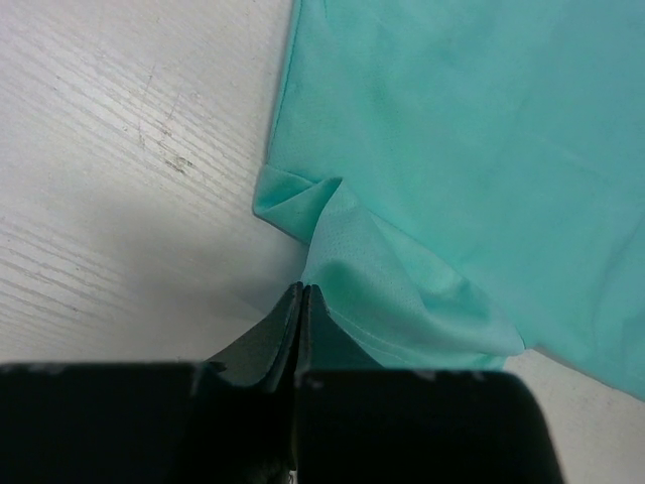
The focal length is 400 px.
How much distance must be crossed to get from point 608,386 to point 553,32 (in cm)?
24.5

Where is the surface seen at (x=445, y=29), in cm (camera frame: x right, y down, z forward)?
(6.3, -10.8, 19.5)

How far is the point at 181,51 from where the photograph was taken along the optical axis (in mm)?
149

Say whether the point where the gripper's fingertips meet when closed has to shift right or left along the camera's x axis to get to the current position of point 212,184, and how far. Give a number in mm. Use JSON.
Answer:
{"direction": "left", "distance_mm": 38}

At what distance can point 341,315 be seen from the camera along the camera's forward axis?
18.8 cm

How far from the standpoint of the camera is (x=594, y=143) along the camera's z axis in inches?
9.79

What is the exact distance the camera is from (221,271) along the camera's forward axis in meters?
0.17

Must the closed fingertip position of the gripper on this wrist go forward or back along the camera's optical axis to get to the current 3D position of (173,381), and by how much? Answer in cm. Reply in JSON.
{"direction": "back", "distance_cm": 11.7}

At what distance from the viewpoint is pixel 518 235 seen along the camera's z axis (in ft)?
0.76

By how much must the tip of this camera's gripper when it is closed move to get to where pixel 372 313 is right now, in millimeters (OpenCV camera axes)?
(30, 15, 40)

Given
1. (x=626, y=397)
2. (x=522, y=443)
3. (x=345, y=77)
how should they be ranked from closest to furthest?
(x=522, y=443) < (x=345, y=77) < (x=626, y=397)

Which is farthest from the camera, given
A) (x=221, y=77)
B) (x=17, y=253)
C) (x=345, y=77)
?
(x=345, y=77)

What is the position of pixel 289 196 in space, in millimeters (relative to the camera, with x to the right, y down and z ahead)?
(-13, -22, 172)

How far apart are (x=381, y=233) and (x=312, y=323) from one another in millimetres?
96

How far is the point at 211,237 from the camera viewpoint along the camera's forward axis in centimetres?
16.1

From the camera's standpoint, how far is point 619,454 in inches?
11.85

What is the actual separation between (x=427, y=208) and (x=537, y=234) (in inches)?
3.32

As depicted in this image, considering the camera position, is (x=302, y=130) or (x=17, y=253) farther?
(x=302, y=130)

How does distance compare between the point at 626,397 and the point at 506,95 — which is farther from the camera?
the point at 626,397

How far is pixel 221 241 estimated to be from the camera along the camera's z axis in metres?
0.16

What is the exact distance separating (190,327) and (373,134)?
118 mm

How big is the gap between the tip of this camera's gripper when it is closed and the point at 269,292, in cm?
3.0

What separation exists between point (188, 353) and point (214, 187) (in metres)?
0.07

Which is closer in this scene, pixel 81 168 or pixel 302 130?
pixel 81 168

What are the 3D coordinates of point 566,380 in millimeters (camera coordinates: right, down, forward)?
(167, 91, 266)

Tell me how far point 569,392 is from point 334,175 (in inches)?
9.03

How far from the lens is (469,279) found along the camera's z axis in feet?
0.72
